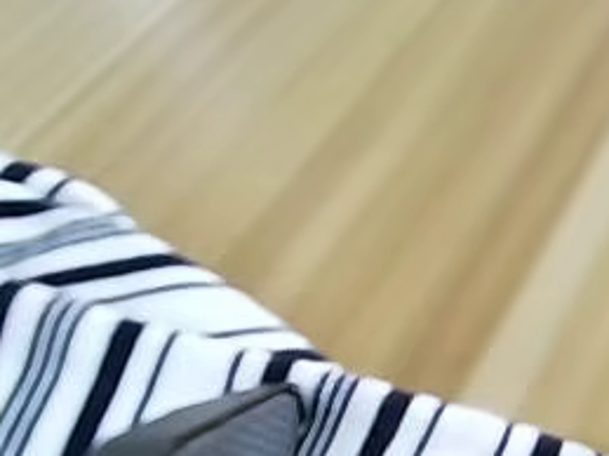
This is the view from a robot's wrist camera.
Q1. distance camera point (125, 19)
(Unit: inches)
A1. Roughly 9.6 inches

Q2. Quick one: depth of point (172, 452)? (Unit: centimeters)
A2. Roughly 7.0 centimeters

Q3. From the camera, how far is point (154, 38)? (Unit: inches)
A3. Roughly 9.1 inches

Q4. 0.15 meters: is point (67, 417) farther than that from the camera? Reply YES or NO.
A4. NO

